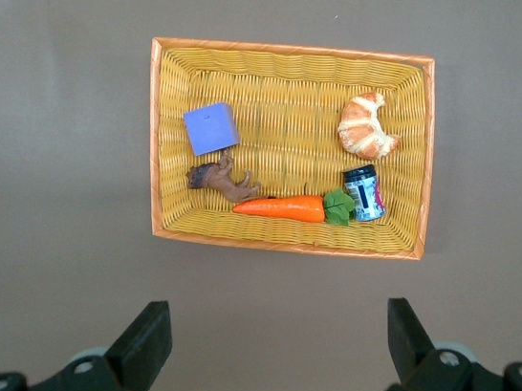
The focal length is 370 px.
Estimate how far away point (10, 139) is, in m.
0.595
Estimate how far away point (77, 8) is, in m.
0.578
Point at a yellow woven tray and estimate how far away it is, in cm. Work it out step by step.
Position in the image: (287, 92)
Edge pixels: (151, 139), (431, 158)
Size in the image = sqrt((431 - 151)^2 + (158 - 139)^2) = 281 px
Real size: about 39.3 cm
Depth = focal length * real size / size in the image = 370 * 39.3 / 281 = 51.7 cm
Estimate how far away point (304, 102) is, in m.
0.569
